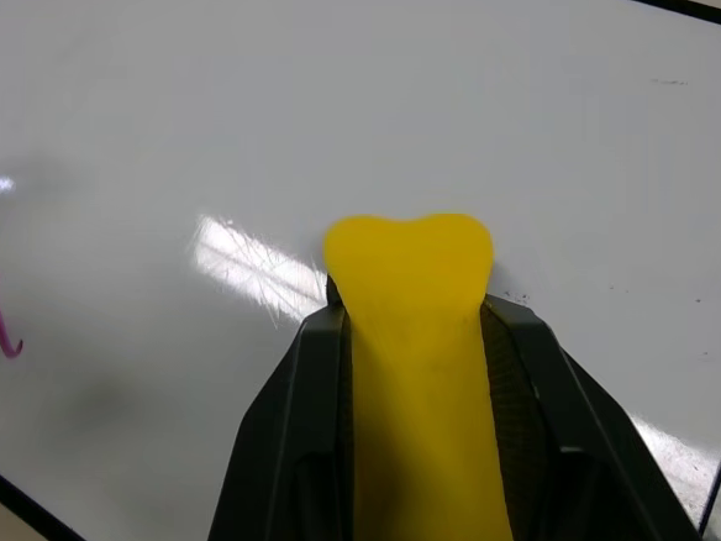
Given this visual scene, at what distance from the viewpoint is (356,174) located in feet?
0.460

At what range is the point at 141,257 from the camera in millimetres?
140

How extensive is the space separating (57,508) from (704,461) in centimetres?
15.4

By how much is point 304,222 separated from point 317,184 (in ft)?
0.040

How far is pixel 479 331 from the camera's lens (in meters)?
0.095

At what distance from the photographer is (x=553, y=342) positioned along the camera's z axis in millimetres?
76

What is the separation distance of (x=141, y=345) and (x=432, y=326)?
3.25 inches

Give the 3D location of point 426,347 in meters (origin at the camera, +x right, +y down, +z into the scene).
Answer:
(0.013, 0.015, 0.093)

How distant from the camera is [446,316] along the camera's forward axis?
9.6 centimetres

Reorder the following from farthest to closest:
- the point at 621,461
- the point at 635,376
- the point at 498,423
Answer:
the point at 635,376 > the point at 498,423 > the point at 621,461

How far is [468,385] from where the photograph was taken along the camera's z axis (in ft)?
0.297

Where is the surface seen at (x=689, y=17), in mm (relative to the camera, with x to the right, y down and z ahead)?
(98, -76, 143)

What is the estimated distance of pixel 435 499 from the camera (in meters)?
0.083

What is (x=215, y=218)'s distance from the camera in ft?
0.462

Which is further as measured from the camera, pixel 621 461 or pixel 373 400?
pixel 373 400

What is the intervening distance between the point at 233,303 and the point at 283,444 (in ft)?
0.247

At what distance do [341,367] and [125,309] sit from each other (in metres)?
0.087

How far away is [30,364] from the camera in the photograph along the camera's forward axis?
134 mm

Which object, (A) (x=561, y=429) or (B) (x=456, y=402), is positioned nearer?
(A) (x=561, y=429)

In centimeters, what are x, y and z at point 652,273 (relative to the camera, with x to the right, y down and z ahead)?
(7.5, 0.1, 12.3)

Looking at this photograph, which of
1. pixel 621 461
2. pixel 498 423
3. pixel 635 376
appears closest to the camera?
pixel 621 461

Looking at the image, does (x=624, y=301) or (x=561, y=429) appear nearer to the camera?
(x=561, y=429)

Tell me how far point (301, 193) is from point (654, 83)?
0.352 ft
